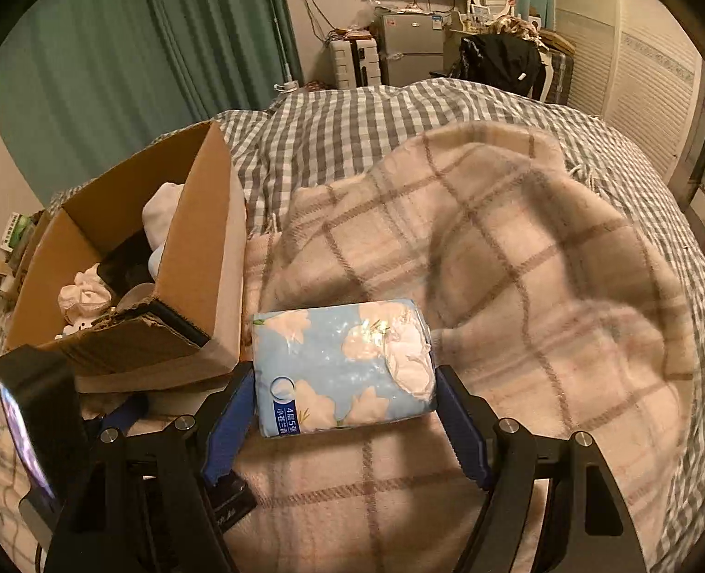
> Give me the depth of the spot at column 395, row 442. (in centimetres)
About 10.8cm
> Can you tell if the spot at column 427, row 114 is closer to the camera than the plaid blanket near column 509, row 268?
No
> Say which is more distant from the camera: the cardboard box near column 196, row 259 or the grey checked cover near column 371, row 116.
The grey checked cover
> Which of the spot at column 150, row 370 and the spot at column 412, row 70 is at the greater distance from the camera?
The spot at column 412, row 70
> What distance separates the spot at column 172, row 149 from the camera? (in centimetres)
About 19.5cm
> Which one is more distant from the lens: the spot at column 376, row 439 or the spot at column 293, row 277?
The spot at column 293, row 277
> Let me check the distance from the spot at column 150, row 370 to the plaid blanket near column 509, row 268. (in centimetres)
About 21.4cm
